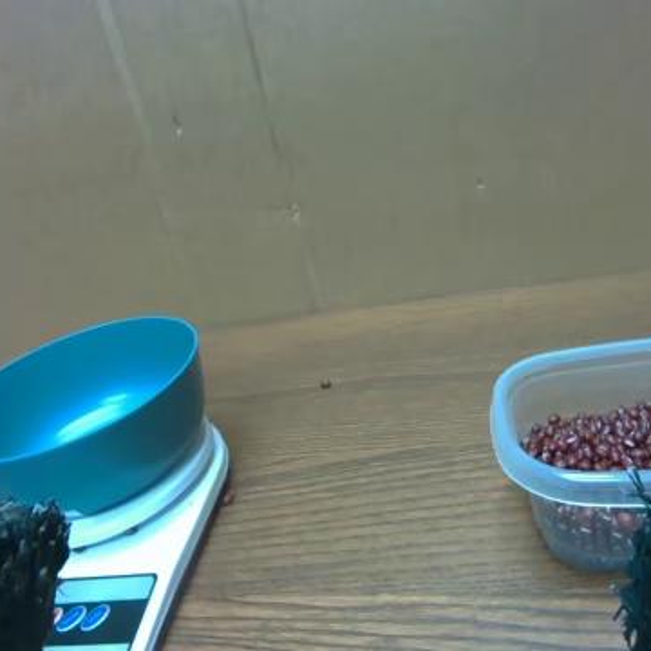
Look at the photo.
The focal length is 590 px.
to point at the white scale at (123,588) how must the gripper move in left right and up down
Left by 12.7 cm, then down by 19.4 cm
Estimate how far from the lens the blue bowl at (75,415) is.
About 44.7 cm
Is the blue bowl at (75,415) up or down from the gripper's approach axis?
Down
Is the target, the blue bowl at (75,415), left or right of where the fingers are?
Left
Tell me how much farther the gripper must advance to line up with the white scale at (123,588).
About 15.8 cm
